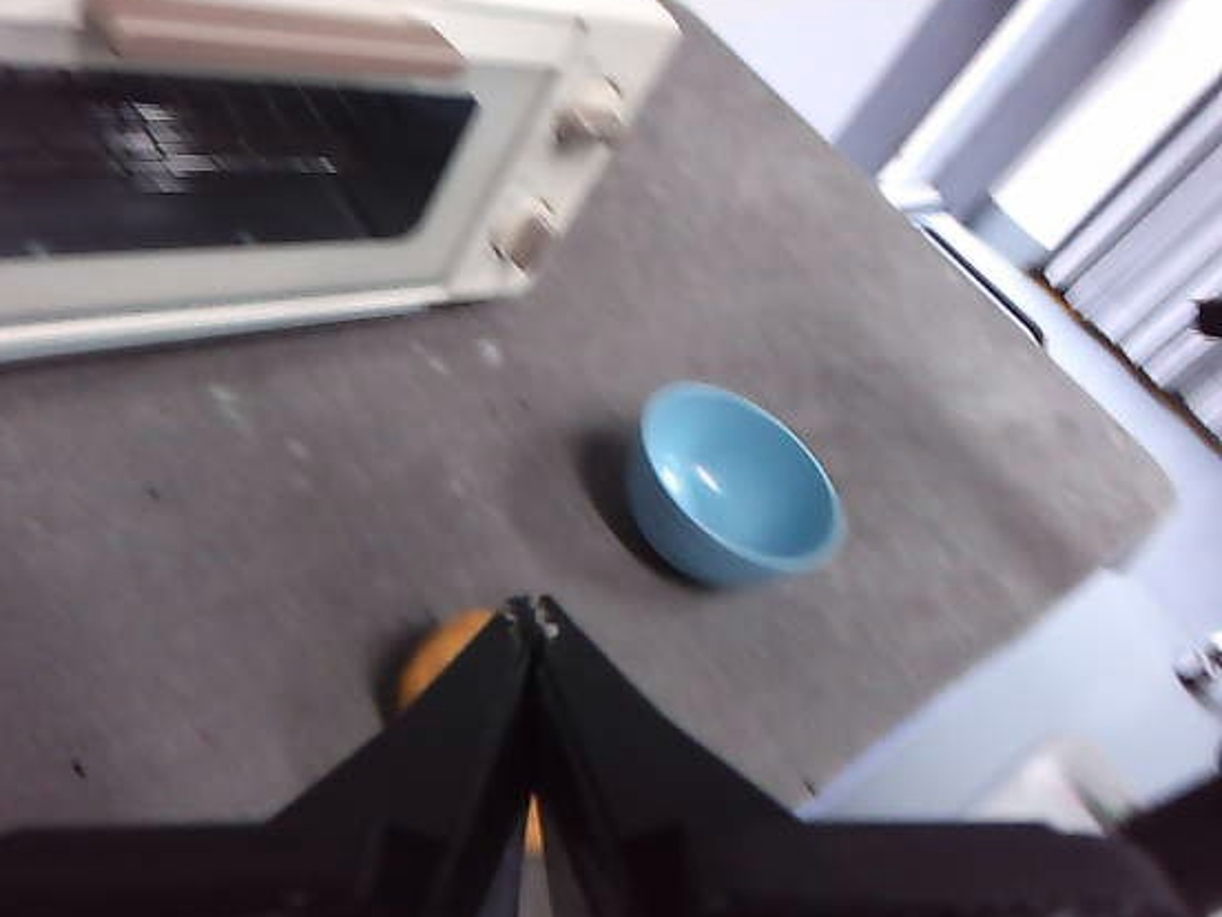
Range to the handle seen at column 142, row 27 (mm)? No need to be exact. Leave out the unit.
305

What's the physical length of the handle seen at column 142, row 27 (mm)? No need to be exact. Leave out the unit.
132

